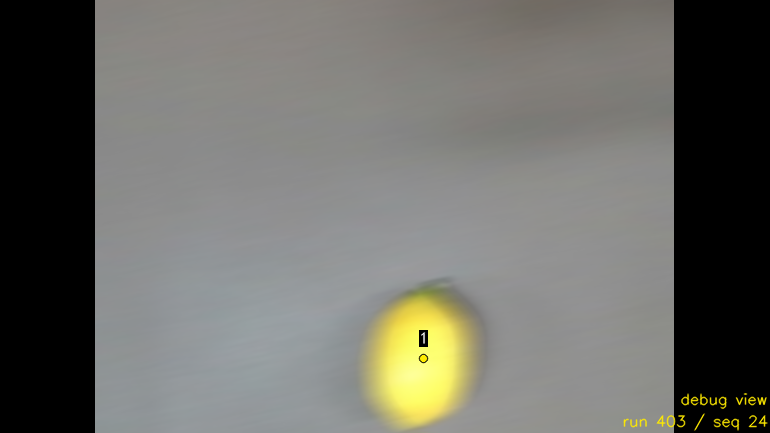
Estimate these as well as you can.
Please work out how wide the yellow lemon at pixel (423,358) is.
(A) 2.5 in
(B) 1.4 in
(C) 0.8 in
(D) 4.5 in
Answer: A
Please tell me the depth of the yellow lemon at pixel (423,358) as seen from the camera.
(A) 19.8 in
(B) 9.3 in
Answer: A
